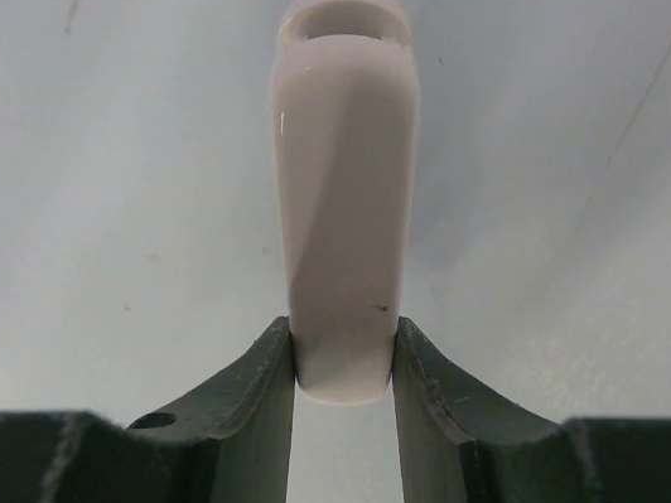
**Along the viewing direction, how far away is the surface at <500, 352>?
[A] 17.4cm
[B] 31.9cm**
A

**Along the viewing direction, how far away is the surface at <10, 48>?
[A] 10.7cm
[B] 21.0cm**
B

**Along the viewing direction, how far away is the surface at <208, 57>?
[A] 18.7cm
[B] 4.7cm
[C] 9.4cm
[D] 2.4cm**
A

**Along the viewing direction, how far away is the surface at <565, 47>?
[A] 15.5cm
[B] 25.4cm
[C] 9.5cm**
A

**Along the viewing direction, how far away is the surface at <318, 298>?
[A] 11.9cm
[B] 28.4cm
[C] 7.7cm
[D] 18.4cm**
A

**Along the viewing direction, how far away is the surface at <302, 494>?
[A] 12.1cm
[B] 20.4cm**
B

